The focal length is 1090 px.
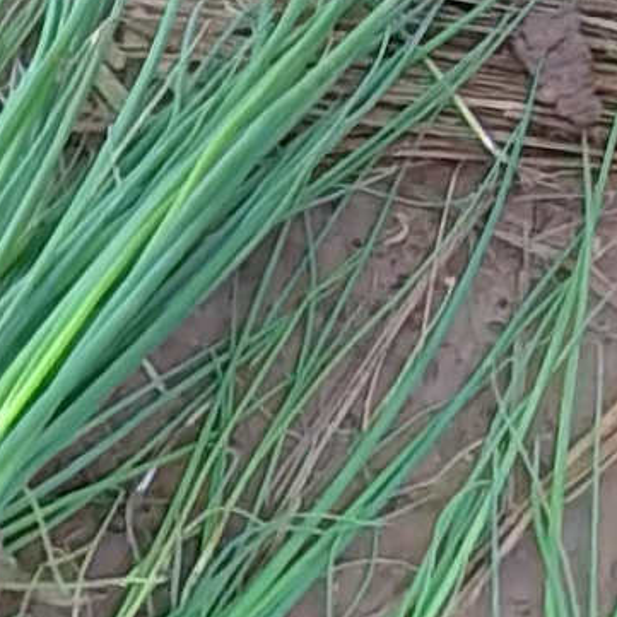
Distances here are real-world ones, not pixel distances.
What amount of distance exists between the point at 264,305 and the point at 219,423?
0.045m

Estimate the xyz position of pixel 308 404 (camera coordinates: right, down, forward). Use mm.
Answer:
(0, 32, 380)

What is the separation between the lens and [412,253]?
405 millimetres

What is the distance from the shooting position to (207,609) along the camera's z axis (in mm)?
356

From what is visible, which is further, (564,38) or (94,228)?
(564,38)

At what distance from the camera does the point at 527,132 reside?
1.332 feet

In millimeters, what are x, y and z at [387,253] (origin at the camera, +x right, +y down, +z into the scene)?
(29, -20, 403)

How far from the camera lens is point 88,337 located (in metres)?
0.311

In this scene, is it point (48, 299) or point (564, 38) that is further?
point (564, 38)

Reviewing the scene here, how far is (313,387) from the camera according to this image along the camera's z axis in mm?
383

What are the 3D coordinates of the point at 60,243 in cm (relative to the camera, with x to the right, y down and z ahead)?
(-7.4, -2.0, 32.6)

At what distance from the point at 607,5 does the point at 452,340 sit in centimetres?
15.0

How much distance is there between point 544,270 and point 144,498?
16.1 cm

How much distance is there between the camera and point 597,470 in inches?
14.79

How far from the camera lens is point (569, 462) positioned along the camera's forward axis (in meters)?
0.371

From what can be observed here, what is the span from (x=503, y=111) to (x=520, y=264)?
0.192 ft

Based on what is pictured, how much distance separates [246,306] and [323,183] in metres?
0.054

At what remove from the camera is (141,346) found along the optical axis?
321mm

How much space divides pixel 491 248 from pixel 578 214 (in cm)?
3.5

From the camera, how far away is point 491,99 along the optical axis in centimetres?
40.9
